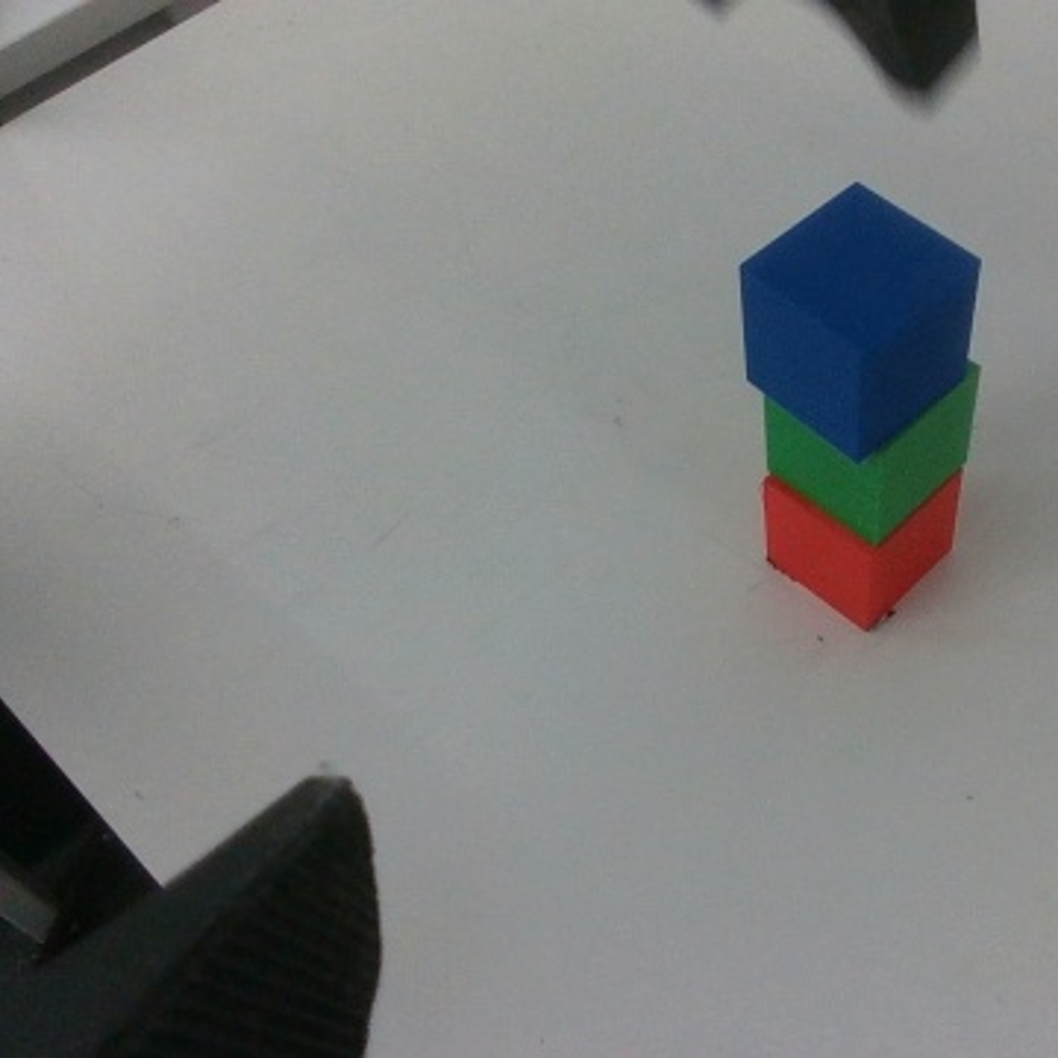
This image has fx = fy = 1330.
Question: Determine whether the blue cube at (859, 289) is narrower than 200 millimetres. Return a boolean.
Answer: true

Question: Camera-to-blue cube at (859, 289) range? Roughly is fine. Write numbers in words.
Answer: three hundred seventy-two millimetres

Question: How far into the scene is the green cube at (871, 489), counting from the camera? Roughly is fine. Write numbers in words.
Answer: four hundred seventeen millimetres

